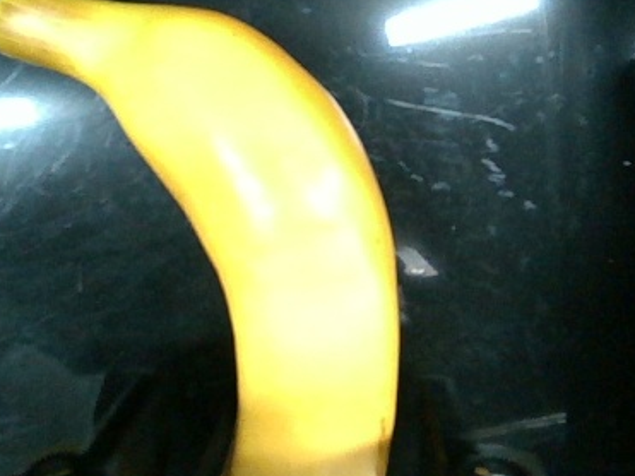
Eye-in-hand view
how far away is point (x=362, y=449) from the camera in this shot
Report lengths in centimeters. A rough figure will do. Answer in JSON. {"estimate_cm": 13}
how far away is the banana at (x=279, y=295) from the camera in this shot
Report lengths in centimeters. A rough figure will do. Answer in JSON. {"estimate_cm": 12}
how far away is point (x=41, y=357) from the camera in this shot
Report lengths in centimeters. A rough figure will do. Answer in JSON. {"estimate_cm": 16}
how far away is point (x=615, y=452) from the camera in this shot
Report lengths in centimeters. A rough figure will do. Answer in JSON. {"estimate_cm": 18}
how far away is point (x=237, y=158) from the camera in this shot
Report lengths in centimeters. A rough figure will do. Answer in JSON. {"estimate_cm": 12}
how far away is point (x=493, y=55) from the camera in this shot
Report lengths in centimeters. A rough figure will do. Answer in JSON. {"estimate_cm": 16}
